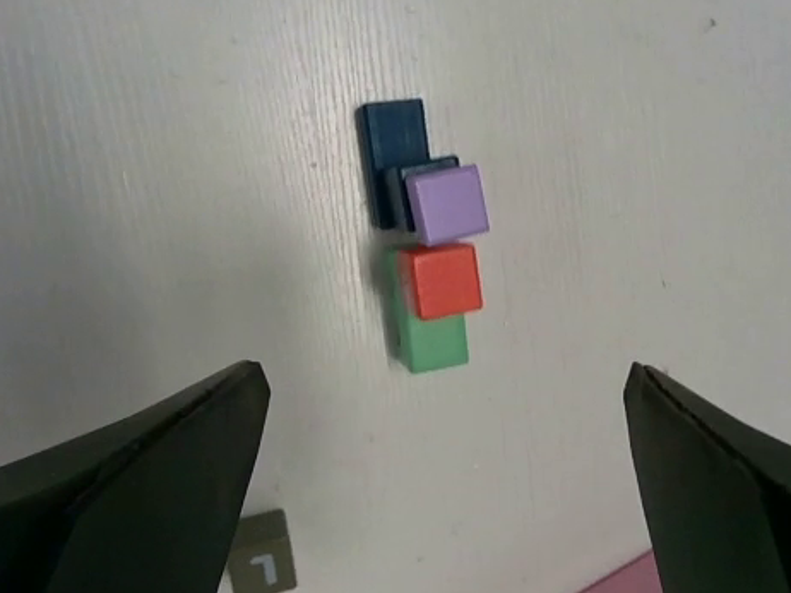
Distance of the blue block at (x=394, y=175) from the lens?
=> 0.298 m
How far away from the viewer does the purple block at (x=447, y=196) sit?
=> 0.285 m
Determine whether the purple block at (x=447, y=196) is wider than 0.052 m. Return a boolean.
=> false
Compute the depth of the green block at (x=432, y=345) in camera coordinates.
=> 0.324 m
